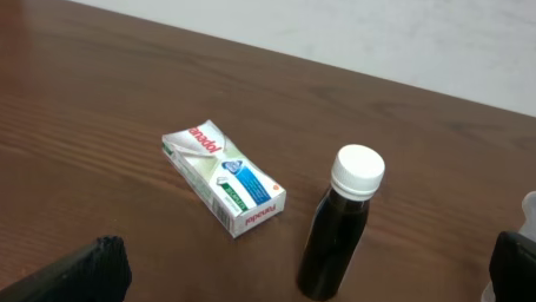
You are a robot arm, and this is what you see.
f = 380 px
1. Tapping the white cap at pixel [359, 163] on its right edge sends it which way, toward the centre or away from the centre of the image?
toward the centre
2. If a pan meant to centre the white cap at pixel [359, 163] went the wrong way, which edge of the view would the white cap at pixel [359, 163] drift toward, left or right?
right
